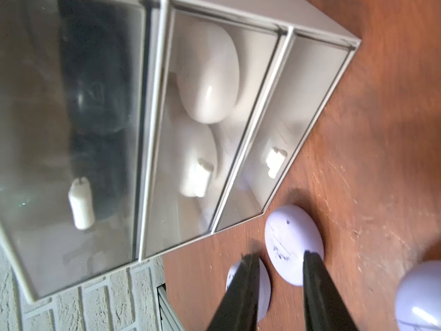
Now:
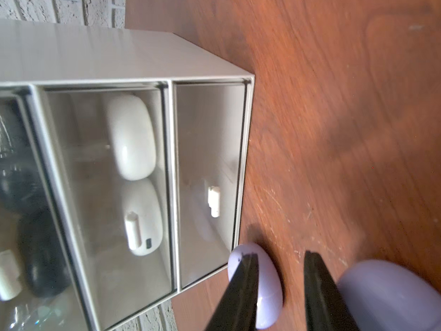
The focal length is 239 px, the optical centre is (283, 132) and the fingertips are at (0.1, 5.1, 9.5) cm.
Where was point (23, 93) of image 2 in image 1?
[148, 4]
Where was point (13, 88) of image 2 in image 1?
out of view
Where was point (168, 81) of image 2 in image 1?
[289, 28]
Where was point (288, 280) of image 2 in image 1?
[333, 251]
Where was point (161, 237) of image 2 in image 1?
[212, 184]
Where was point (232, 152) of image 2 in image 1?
[299, 116]
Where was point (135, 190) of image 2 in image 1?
[197, 133]
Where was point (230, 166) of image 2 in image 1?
[290, 127]
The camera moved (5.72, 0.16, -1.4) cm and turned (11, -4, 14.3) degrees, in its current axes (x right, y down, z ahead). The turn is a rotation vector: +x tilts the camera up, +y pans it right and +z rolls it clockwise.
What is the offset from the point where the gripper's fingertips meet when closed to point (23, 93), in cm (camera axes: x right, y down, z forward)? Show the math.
Match in image 1: (148, 4)
Lens distortion: small
With the camera's turn undone = (148, 4) rotated by (-11, 4, -14.3) degrees = (158, 92)
Disparity in x = 158 − 23 = 135 px
Pixels from centre = 158 − 283 = -125 px
Depth = (focal length × move right − pixels from centre × move ahead) ÷ disparity = (239 × 5.72 − (-125) × (-1.4)) ÷ 135 = (1367.08 − 175) ÷ 135 = 1192.08 ÷ 135 = 8.8 cm
Right of the camera = (x − centre x) × depth ÷ focal length = (23 − 283) × 8.8 ÷ 239 = -9.6 cm
Down from the camera = (y − centre y) × depth ÷ focal length = (93 − 132) × 8.8 ÷ 239 = -1.4 cm
Offset = (right, down, depth) − fingertips = (-9.6, -1.4, 8.8) − (0.1, 5.1, 9.5) = (-9.7, -6.5, -0.7) cm
Between the fingers? no
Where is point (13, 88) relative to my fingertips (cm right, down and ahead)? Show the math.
Match in image 1: out of view, so can't triangulate
Depth ≈ 8.6 cm
Right of the camera = (x − centre x) × depth ÷ focal length = (13 − 283) × 8.6 ÷ 239 = -9.7 cm
Down from the camera = (y − centre y) × depth ÷ focal length = (88 − 132) × 8.6 ÷ 239 = -1.6 cm
Offset = (right, down, depth) − fingertips = (-9.7, -1.6, 8.6) − (0.1, 5.1, 9.5) = (-9.8, -6.7, -0.9) cm
Between the fingers? no
